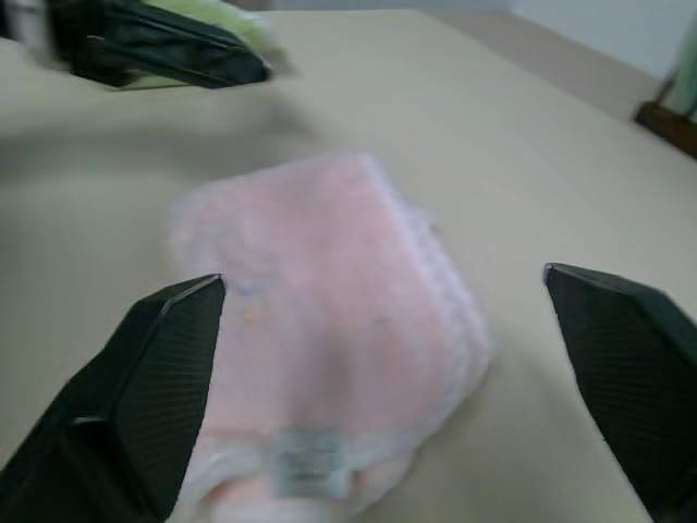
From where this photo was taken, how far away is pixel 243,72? 10.1 inches
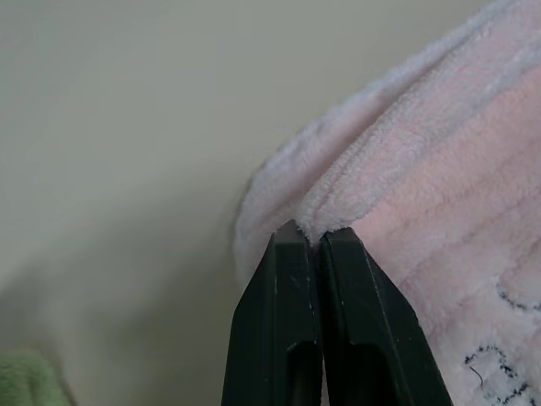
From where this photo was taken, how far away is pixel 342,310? 2.5 inches
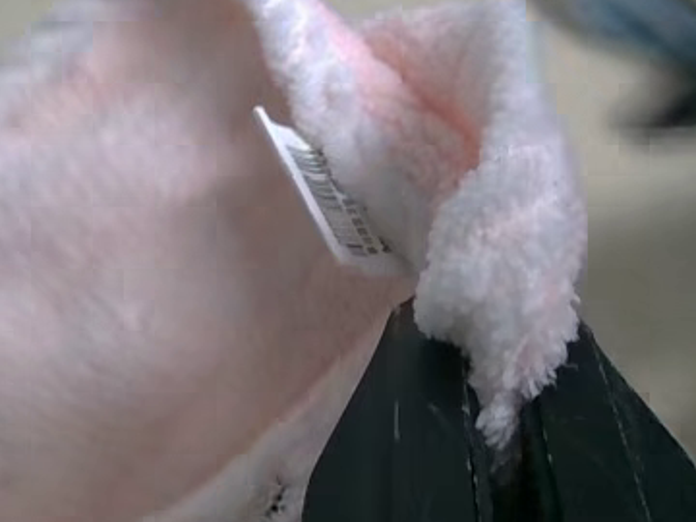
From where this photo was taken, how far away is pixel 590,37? 14.8 inches
